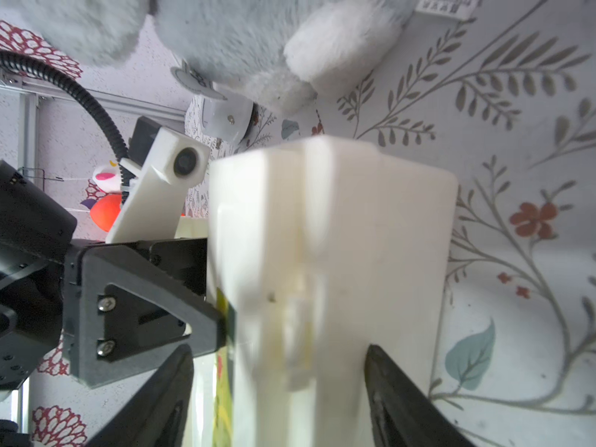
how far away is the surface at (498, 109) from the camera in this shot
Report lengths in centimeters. 10.7 centimeters.
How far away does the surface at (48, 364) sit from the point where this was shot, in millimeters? 612 millimeters.
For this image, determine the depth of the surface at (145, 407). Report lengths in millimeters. 63 millimeters.
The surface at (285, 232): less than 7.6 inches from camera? Yes.
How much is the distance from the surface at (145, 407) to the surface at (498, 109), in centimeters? 15.6 centimeters.
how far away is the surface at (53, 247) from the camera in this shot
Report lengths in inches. 5.7 inches.
